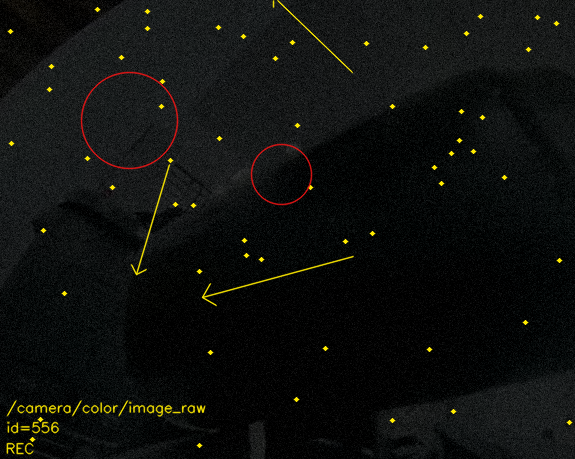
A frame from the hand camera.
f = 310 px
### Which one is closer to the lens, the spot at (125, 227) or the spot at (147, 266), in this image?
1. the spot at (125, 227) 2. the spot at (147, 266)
2

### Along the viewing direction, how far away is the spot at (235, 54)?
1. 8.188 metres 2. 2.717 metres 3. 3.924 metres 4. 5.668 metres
2

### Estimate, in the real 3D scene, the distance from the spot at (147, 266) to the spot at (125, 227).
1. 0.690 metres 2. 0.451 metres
1

